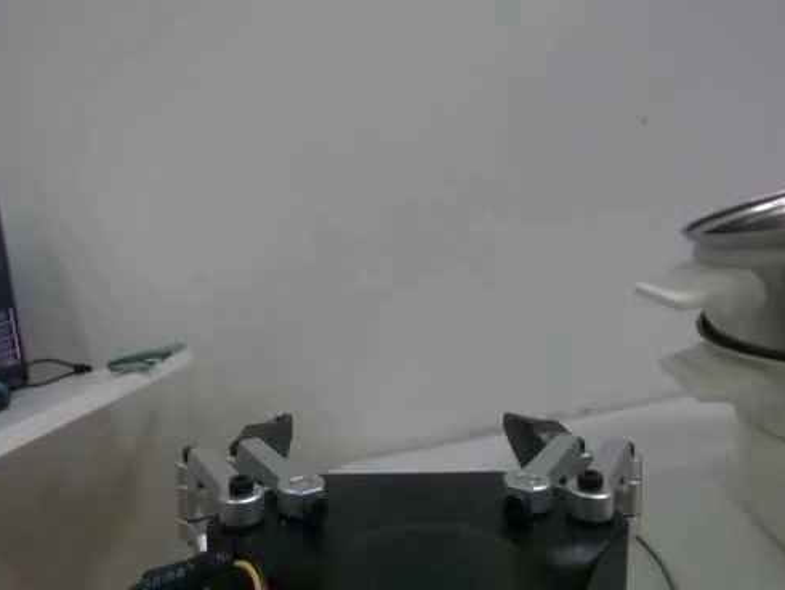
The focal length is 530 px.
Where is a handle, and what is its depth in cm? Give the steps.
Location: (716, 289)
Edge pixels: (653, 281), (764, 297)
Span in pixels = √((764 − 653)² + (297 − 281)²) = 112 px
True span ≈ 6.7 cm
Distance = focal length × true span ÷ span in pixels = 530 × 6.7 ÷ 112 = 31.7 cm
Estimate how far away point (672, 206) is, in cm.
59.7
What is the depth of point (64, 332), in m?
0.785
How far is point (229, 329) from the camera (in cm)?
72.8
